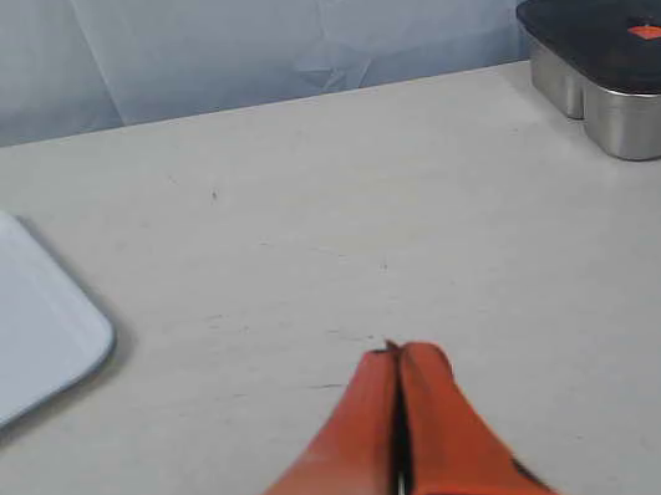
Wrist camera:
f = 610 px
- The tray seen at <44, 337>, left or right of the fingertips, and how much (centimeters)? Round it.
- Close to 22 cm to the left.
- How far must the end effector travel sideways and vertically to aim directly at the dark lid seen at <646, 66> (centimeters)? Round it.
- Correction is 19 cm to the right and 3 cm up.
